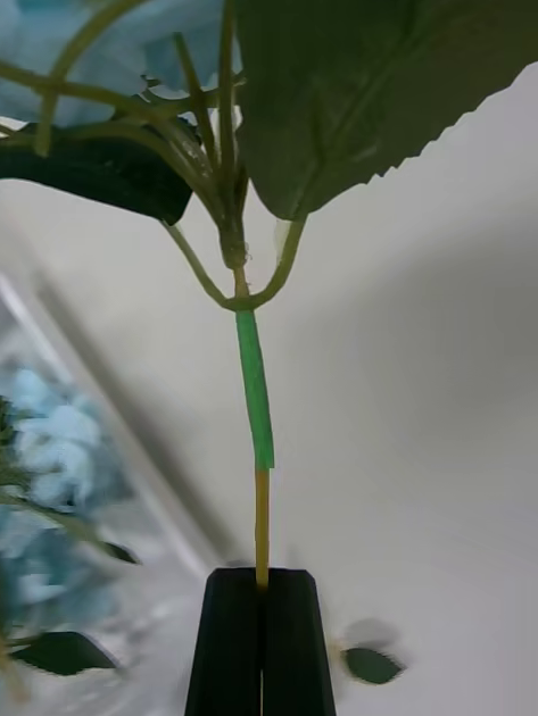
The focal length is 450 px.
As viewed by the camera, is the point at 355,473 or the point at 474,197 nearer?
the point at 474,197

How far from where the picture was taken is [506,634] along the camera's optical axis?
12.89 inches

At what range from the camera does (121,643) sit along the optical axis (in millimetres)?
395

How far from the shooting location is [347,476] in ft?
1.136

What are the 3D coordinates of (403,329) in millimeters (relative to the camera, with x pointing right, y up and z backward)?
(98, 21, -326)

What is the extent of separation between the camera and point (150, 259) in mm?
371

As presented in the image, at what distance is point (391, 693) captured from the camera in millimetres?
353

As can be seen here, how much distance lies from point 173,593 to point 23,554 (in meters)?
0.127

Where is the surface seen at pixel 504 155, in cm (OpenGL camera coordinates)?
(15.9, 13.8, -30.1)

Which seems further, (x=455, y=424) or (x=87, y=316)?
(x=87, y=316)

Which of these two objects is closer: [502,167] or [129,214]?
[502,167]

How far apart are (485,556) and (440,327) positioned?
0.564 feet

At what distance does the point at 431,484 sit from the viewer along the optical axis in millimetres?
331

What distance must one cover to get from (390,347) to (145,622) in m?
0.319

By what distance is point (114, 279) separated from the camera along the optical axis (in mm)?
381

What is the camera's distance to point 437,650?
0.341m

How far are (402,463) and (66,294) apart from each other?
1.038 feet

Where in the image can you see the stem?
(256, 406)
